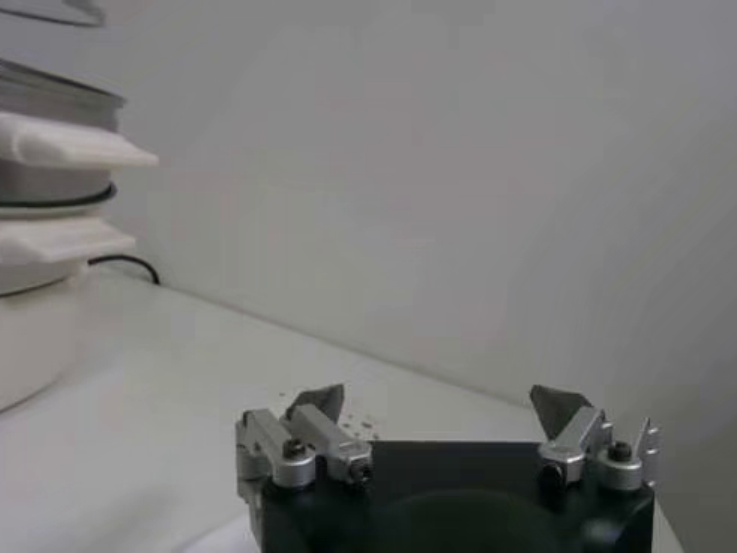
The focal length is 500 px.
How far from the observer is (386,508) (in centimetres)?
13.3

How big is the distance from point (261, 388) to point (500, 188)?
32.3 centimetres

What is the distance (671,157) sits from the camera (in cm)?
48.8

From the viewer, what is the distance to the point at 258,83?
59.0cm

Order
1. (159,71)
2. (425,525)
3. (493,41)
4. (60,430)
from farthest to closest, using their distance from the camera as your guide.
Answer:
(159,71) > (493,41) > (60,430) > (425,525)

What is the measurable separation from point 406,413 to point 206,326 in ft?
0.812

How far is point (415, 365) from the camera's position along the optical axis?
60.3 cm

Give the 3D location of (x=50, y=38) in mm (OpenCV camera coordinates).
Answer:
(-390, -293, 654)

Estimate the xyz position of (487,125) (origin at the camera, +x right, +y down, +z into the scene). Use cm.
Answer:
(12.9, -16.3, 52.9)

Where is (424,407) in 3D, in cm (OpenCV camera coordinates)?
(5.9, 13.8, 51.9)

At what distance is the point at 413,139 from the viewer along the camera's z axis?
0.552m

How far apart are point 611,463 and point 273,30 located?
1.888ft

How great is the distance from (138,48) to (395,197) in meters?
0.359

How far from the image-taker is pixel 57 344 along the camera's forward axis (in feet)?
1.257

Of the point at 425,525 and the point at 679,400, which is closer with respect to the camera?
the point at 425,525

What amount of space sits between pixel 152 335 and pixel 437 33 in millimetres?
432

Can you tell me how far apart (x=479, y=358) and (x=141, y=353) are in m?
0.357

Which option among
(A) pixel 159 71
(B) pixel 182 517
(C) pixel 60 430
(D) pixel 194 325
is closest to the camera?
(B) pixel 182 517

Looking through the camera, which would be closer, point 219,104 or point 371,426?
point 371,426

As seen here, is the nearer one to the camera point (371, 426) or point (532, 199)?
point (371, 426)

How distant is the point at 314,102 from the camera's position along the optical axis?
22.67 inches

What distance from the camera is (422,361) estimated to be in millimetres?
599

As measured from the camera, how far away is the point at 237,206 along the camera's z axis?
617mm
